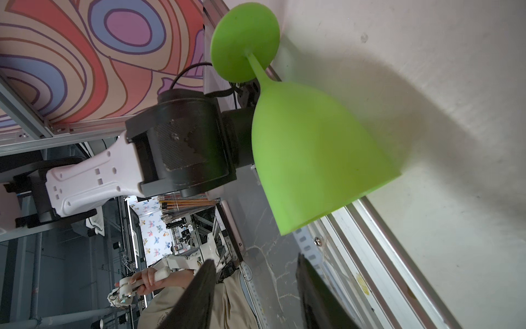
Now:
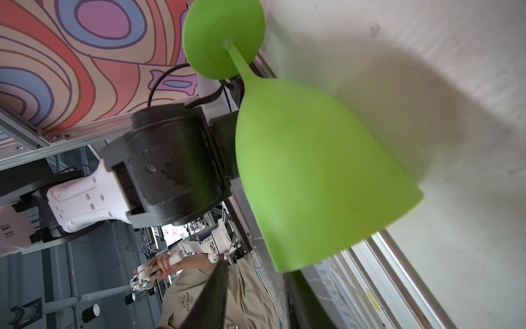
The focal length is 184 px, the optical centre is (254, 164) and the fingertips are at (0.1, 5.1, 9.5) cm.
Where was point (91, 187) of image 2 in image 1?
[103, 162]
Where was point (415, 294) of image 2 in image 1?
[399, 265]
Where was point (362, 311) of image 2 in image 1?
[353, 299]
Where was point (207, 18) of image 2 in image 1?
[236, 28]
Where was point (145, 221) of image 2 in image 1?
[159, 187]
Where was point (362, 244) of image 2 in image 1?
[350, 222]
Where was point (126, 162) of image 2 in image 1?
[150, 131]
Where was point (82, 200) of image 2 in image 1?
[89, 176]
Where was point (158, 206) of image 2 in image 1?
[175, 172]
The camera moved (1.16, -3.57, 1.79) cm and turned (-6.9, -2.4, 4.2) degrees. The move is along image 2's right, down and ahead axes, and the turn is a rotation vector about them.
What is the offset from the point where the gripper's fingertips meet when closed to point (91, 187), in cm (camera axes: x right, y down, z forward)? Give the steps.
Same point in image 1: (103, 162)
Lens distortion: small
Corrected for the turn = (103, 162) rotated by (6.9, 2.4, -4.2) degrees = (114, 151)
Parallax in y = 151 − 187 = -36 px
Pixels from centre = 151 − 164 = -13 px
Depth = (focal length × move down − pixels from centre × move ahead) / parallax = (184 × (-3.57) − (-13) × 1.79) / (-36) = (-656.88 − (-23.27)) / (-36) = -633.61 / (-36) = 17.6 cm
Right of the camera = (x − centre x) × depth / focal length = (91 − 254) × 17.6 / 184 = -15.6 cm
Down from the camera = (y − centre y) × depth / focal length = (187 − 164) × 17.6 / 184 = 2.2 cm
From the fingertips = (right, down, depth) − fingertips = (-15.6, 2.2, 17.6) − (0.1, 5.1, 9.5) = (-15.7, -2.9, 8.1) cm
Between the fingers? no
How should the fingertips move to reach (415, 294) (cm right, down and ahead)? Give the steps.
Same point in image 1: (399, 265)
Lens distortion: small
Corrected for the turn = (399, 265) rotated by (6.9, 2.4, -4.2) degrees = (410, 230)
Parallax in y = 230 − 294 = -64 px
Pixels from centre = 230 − 164 = 66 px
Depth = (focal length × move down − pixels from centre × move ahead) / parallax = (184 × (-3.57) − 66 × 1.79) / (-64) = (-656.88 − 118.14) / (-64) = -775.02 / (-64) = 12.1 cm
Right of the camera ≈ 10.6 cm
Down from the camera ≈ 8.0 cm
From the fingertips = (right, down, depth) − fingertips = (10.6, 8.0, 12.1) − (0.1, 5.1, 9.5) = (10.5, 2.9, 2.6) cm
Between the fingers? no
